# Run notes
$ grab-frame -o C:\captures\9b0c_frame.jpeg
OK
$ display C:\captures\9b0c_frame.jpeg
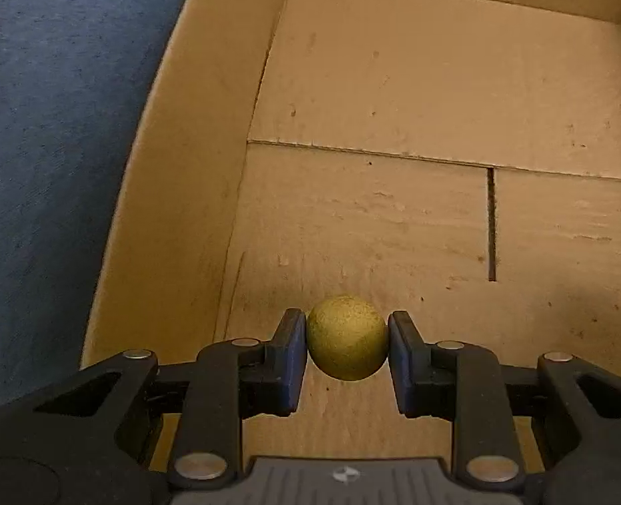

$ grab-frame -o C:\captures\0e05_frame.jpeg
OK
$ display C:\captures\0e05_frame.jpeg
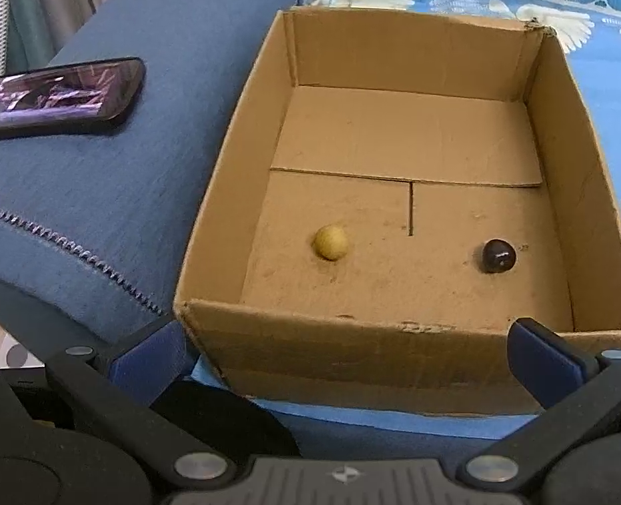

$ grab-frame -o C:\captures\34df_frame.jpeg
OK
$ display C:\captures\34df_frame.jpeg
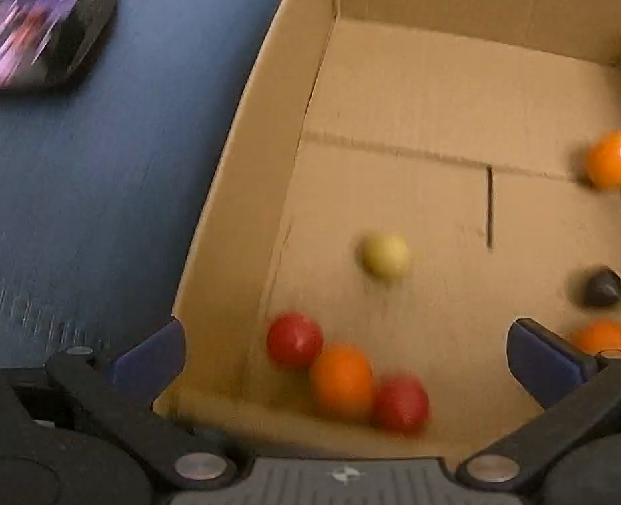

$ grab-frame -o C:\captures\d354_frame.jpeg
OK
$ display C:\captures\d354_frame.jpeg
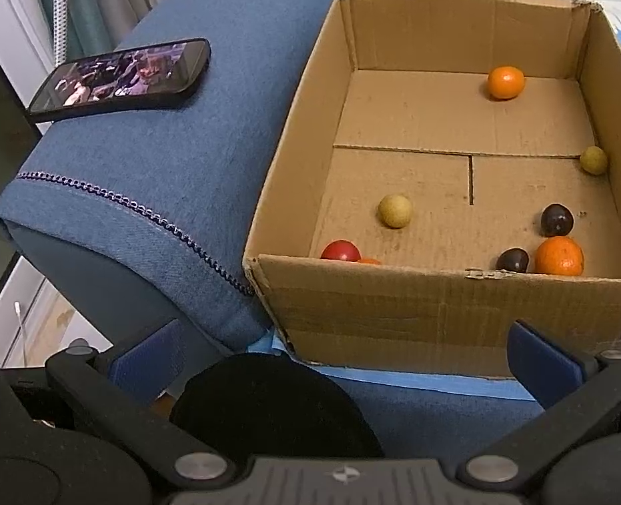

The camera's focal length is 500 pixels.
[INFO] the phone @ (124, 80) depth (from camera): 36.2 centimeters
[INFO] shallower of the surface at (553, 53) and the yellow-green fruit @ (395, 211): the yellow-green fruit @ (395, 211)
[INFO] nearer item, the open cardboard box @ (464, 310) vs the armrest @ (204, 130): the open cardboard box
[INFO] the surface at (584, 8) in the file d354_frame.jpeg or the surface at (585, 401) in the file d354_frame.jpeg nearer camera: the surface at (585, 401) in the file d354_frame.jpeg
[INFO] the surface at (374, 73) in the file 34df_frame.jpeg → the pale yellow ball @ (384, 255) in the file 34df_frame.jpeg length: 16.0 centimeters
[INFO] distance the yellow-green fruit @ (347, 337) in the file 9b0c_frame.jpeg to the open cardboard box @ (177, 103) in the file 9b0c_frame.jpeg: 11.0 centimeters
